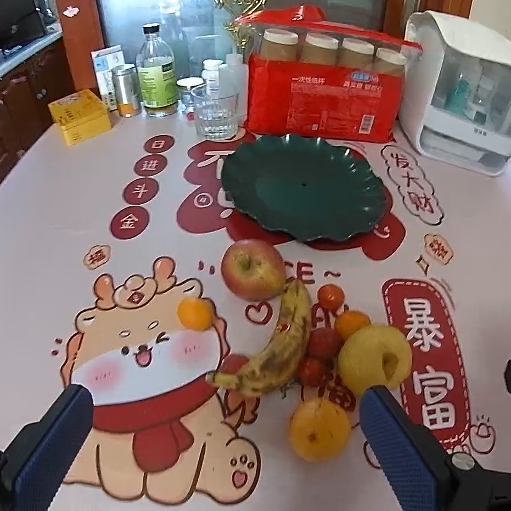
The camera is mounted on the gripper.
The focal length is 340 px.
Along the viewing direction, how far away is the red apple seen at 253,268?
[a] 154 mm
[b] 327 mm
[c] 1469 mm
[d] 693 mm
b
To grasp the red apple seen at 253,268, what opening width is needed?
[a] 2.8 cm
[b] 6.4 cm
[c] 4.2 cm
b
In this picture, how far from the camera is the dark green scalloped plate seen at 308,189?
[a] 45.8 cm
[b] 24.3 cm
a
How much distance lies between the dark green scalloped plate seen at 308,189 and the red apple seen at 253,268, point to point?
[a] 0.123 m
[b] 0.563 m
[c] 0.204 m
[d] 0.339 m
c
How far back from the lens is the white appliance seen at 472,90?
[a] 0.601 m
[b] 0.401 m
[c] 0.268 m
b
